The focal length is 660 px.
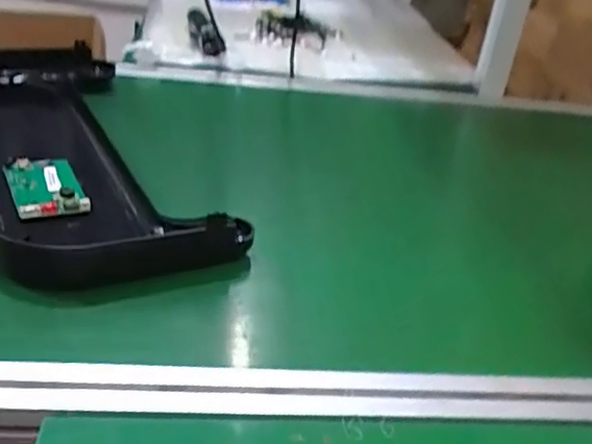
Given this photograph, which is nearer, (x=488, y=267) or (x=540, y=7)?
(x=488, y=267)

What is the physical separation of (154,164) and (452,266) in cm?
63.8

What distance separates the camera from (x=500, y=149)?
1.11m

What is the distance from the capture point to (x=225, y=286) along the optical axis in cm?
53.0

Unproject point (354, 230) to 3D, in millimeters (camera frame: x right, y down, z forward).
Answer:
(112, 17, 1264)

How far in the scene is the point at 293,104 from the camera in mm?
937

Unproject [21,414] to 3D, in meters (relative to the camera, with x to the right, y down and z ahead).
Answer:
(-0.168, 0.117, 0.402)

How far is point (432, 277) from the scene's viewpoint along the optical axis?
1.34 meters

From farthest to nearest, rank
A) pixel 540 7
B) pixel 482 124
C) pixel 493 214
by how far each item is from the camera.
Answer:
1. pixel 540 7
2. pixel 493 214
3. pixel 482 124

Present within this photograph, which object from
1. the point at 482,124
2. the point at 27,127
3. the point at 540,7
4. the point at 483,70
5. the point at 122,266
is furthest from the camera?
the point at 540,7

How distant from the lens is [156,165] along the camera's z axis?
999 mm

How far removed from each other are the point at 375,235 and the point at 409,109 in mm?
325

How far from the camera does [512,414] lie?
444mm

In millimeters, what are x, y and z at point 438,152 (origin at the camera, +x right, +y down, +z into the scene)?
(239, -117, 1121)

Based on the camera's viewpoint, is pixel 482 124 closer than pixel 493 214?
Yes

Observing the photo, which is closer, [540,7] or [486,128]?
[486,128]

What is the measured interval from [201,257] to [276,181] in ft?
1.94

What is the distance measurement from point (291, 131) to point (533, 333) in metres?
0.68

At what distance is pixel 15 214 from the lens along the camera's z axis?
0.59 m

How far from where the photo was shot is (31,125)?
2.830 ft

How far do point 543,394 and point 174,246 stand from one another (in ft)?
0.95

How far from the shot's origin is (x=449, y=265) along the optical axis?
131.5 centimetres

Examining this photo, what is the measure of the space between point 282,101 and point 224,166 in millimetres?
183
